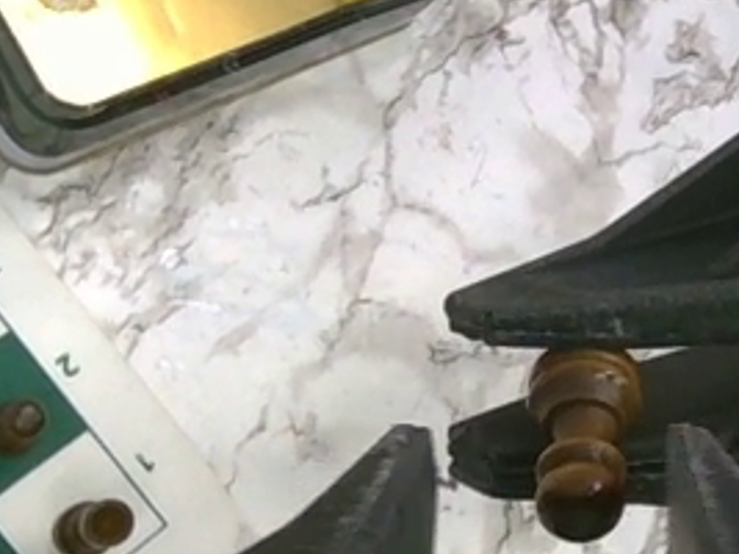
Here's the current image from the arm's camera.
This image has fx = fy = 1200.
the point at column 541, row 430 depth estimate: 16.8 centimeters.
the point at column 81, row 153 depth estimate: 39.4 centimeters.
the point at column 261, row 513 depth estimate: 40.0 centimeters.
